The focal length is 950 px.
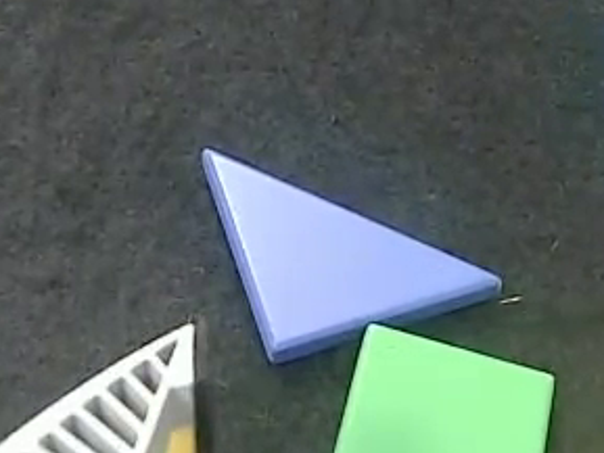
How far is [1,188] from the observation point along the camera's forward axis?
0.196 metres

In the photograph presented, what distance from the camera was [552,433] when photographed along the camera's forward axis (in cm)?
17.9

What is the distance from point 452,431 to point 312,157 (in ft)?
0.219

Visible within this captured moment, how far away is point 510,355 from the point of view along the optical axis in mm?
186

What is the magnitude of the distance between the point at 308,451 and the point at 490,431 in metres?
0.032

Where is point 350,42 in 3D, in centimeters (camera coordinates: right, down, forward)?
(1.1, -4.3, 22.0)

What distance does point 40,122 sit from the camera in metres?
0.205

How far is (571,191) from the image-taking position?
0.204 meters

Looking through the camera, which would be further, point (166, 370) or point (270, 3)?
point (270, 3)

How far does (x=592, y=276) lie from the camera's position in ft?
0.639

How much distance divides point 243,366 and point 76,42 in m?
0.087

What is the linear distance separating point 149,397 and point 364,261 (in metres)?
0.073

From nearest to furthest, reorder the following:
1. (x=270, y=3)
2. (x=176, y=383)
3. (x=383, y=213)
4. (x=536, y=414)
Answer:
(x=176, y=383) → (x=536, y=414) → (x=383, y=213) → (x=270, y=3)

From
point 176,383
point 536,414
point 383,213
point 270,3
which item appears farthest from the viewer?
point 270,3

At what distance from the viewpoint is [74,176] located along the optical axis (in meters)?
0.199

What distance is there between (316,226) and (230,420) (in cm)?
4.0

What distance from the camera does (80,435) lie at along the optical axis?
11.1 cm

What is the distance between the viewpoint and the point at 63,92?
8.21 inches

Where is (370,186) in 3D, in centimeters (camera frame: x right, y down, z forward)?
(1.5, -0.8, 20.2)

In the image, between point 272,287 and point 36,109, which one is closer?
point 272,287

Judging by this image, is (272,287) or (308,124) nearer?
(272,287)

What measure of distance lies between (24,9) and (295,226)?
3.48 inches

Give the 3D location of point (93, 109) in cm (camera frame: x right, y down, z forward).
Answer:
(-4.6, -2.6, 20.7)
